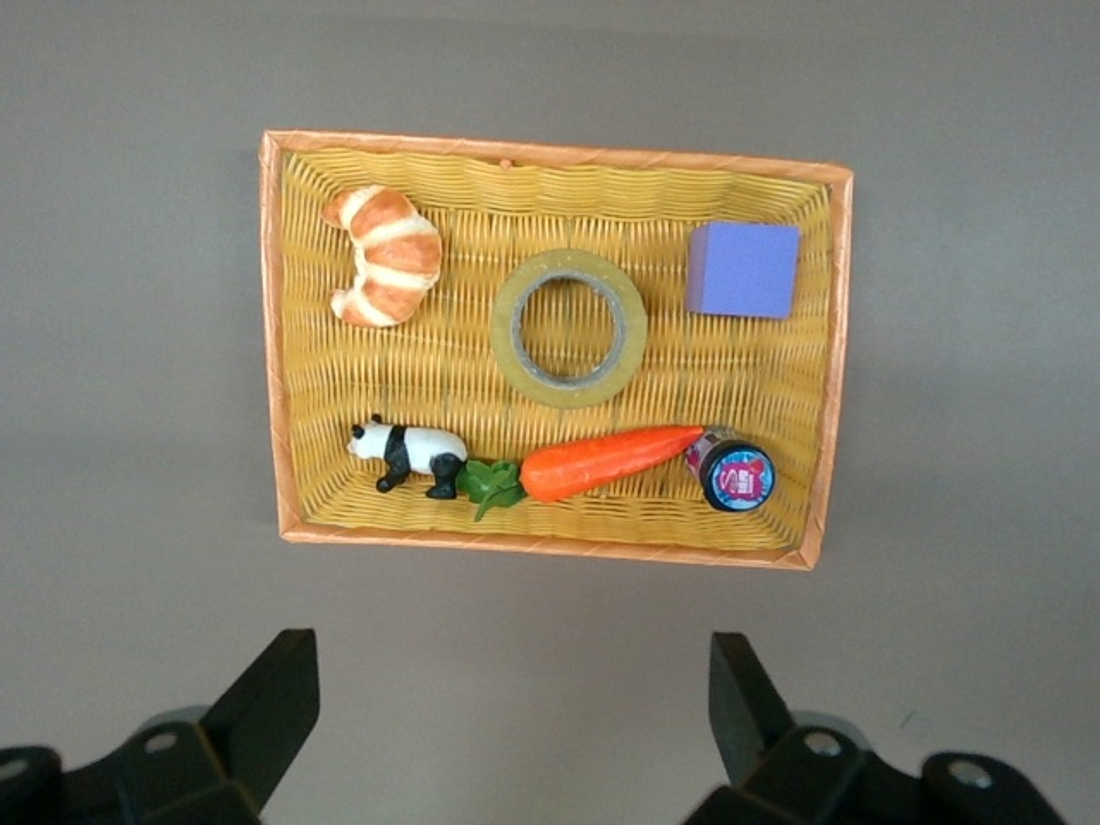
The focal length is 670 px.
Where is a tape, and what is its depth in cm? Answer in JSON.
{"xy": [559, 265], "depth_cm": 45.8}
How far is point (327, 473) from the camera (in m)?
0.509
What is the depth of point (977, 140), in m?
0.493
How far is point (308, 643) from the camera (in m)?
0.146
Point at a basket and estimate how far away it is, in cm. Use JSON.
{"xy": [506, 201], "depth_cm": 48.5}
